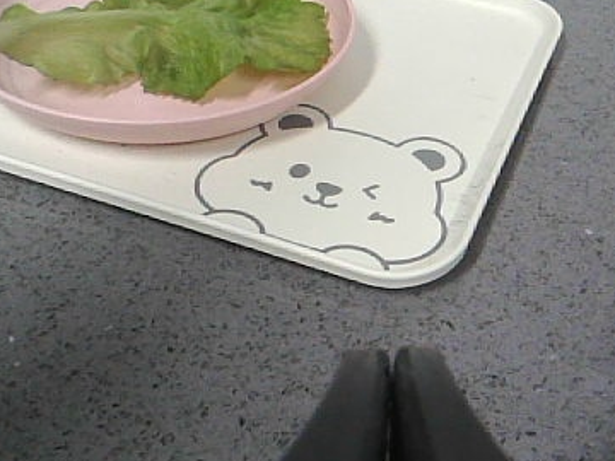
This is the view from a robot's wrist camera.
distance camera to the surface at [412, 383] ... 10 cm
closest to lens, the surface at [390, 313] or the surface at [195, 111] ... the surface at [390, 313]
camera range to the surface at [491, 219] ... 37 cm
the surface at [357, 275] distance to camera ... 34 cm
